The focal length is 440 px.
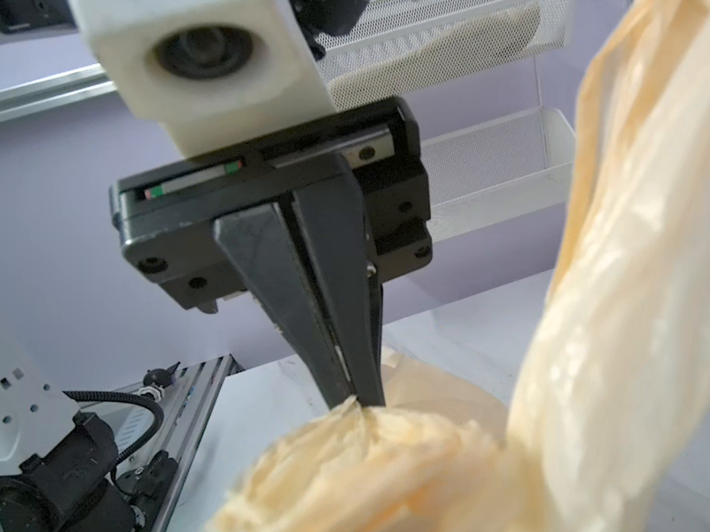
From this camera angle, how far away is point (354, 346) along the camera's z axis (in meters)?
0.135

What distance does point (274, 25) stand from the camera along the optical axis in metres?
0.092

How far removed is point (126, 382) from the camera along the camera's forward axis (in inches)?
31.75

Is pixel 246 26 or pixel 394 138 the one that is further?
pixel 394 138

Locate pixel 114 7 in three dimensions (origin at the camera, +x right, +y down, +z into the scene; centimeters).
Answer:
(-3.6, -3.8, 8.4)

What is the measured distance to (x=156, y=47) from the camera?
93 millimetres

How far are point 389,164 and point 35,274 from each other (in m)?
0.723

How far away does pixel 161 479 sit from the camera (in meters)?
0.552

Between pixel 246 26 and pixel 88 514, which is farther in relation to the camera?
pixel 88 514

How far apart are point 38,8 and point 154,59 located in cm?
16.6

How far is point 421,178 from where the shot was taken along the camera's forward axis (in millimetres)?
170

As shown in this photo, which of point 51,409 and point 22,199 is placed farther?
point 22,199

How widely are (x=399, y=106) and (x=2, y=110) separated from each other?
64.4 cm

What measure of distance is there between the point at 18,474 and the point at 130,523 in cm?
11.6

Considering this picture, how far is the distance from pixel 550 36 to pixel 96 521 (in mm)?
643

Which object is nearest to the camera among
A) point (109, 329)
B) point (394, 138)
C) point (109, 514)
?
point (394, 138)

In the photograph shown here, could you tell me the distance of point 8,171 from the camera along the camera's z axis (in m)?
0.686

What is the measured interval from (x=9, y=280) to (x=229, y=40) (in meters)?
0.783

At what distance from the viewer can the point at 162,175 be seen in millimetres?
163

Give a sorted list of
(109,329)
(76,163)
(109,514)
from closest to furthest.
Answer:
(109,514) < (76,163) < (109,329)

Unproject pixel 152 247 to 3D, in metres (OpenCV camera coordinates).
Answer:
(-0.058, -0.004, 0.152)

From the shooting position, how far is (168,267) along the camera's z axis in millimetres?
160

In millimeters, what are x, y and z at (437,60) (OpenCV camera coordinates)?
(92, -204, 480)
